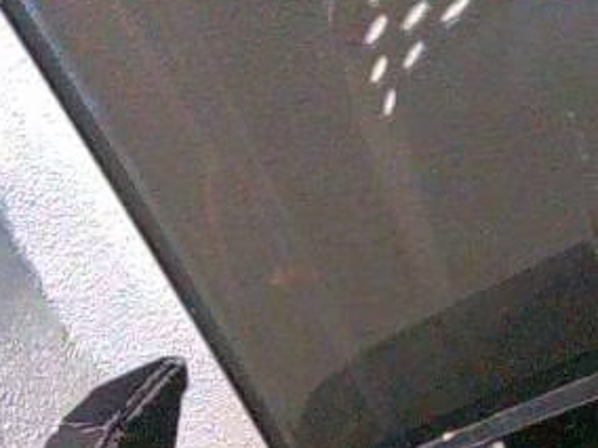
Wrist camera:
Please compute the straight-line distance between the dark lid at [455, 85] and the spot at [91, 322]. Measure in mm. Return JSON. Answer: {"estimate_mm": 297}
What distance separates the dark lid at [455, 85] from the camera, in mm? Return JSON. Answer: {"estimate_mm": 230}
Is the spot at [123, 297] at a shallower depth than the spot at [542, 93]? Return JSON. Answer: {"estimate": false}
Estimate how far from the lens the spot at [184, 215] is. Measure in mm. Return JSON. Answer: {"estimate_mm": 250}
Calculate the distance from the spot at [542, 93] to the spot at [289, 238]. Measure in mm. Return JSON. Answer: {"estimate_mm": 82}
